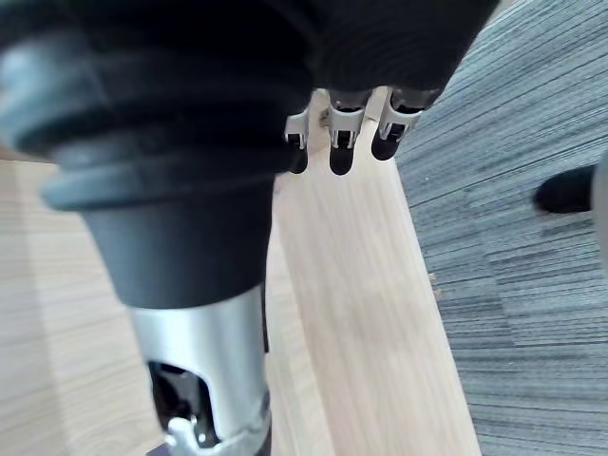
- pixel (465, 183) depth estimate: 56.2 centimeters
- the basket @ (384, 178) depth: no basket visible
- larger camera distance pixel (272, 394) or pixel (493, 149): pixel (272, 394)
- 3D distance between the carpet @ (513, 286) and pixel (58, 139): 65.4 centimeters
